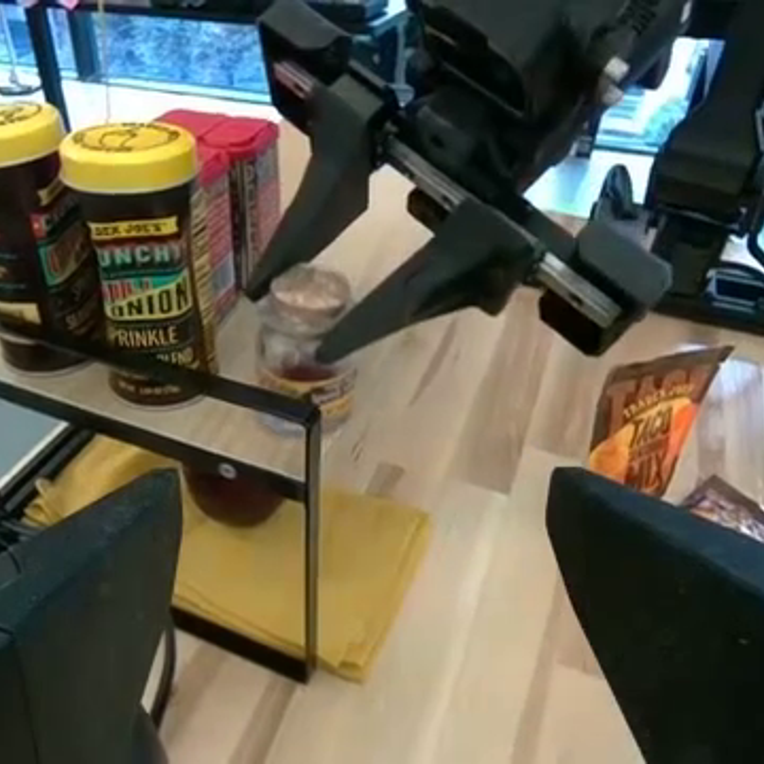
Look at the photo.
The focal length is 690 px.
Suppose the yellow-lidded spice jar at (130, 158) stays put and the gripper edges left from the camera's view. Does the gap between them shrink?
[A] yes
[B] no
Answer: A
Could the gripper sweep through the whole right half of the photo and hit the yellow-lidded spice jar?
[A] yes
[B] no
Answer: B
